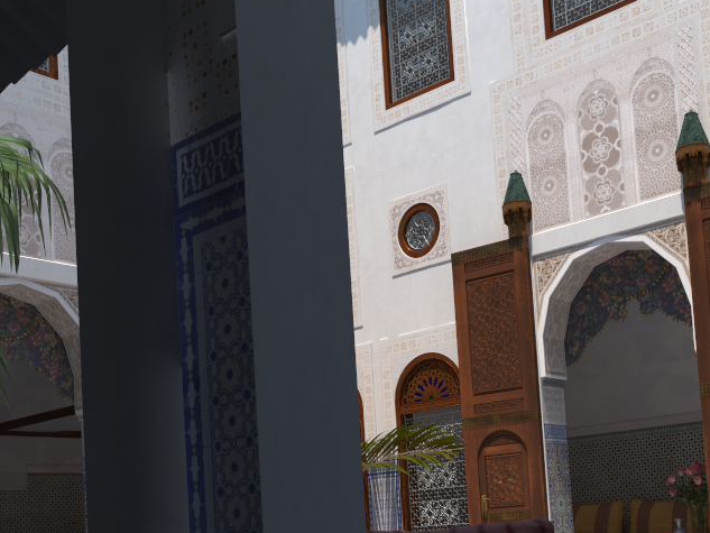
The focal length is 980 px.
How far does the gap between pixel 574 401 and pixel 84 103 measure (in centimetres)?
787

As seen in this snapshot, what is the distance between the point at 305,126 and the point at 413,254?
613cm

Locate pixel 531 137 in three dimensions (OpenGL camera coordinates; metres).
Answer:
(1.15, 0.82, -6.68)

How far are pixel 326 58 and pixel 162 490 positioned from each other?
56 cm

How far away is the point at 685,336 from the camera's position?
809cm

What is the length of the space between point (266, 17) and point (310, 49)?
64mm

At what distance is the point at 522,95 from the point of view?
6.79 m

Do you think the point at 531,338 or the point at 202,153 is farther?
the point at 531,338

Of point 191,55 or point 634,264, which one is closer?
point 191,55

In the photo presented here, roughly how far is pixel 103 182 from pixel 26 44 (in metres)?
2.03

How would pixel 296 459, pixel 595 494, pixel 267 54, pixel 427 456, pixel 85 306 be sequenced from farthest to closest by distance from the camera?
pixel 595 494 > pixel 427 456 > pixel 85 306 > pixel 267 54 > pixel 296 459

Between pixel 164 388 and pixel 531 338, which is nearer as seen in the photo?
pixel 164 388

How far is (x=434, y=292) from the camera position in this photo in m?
7.03

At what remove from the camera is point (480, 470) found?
638 cm

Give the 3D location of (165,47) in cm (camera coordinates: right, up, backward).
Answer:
(-25, 29, -142)

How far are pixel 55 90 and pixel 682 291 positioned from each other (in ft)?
13.9

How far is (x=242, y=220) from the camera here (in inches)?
49.5

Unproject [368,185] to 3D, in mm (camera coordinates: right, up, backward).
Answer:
(105, 586, -7645)

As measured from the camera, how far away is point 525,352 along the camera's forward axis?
6.33m

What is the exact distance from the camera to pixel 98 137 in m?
1.30

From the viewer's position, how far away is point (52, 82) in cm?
690

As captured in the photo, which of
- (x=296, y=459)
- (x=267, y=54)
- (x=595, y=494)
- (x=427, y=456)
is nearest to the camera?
(x=296, y=459)

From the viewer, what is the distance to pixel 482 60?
7077 millimetres
